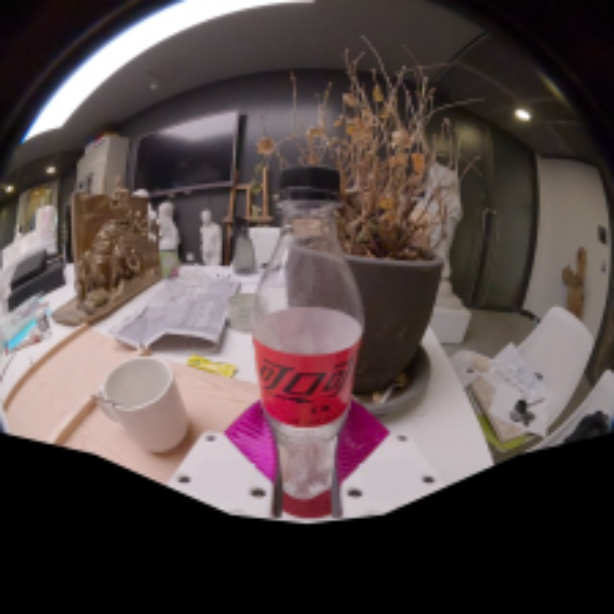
**Question:** How far does pixel 245,160 lie from the point of view of this shot? Use m. Roughly is fine.
**Answer:** Roughly 2.0m.

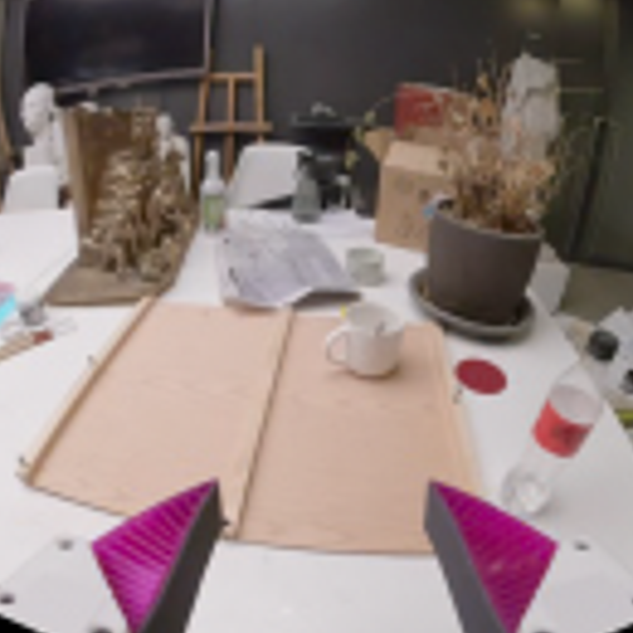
**Question:** How far does pixel 542,494 lie from the point of view of this shot? Use m. Roughly is fine.
**Answer:** Roughly 0.4m.

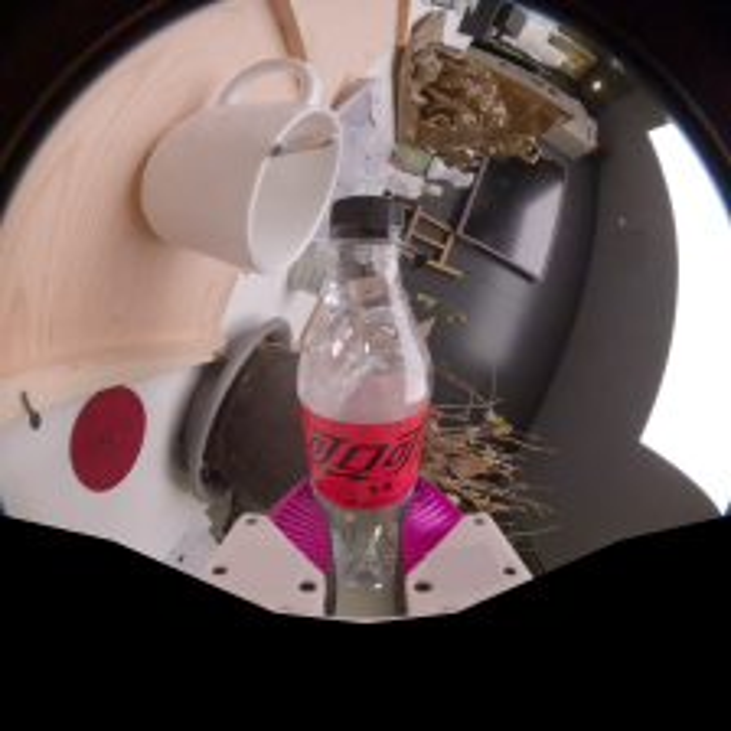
**Question:** How far does pixel 585,445 lie from the point of view of this shot? Use m. Roughly is fine.
**Answer:** Roughly 1.7m.

